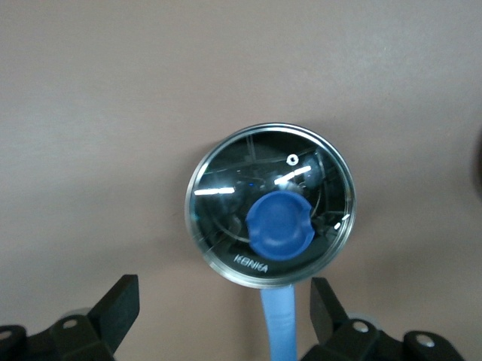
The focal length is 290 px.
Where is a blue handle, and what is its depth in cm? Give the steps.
Pixel: (280, 327)
Endpoints: (266, 324), (295, 322)
Span in pixels = sqrt((295 - 266)^2 + (324 - 322)^2) = 29 px
Real span ≈ 3.2 cm
Depth = focal length * real span / span in pixels = 290 * 3.2 / 29 = 32.0 cm
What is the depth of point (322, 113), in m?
0.360
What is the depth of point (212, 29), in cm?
33.5
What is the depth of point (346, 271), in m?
0.403
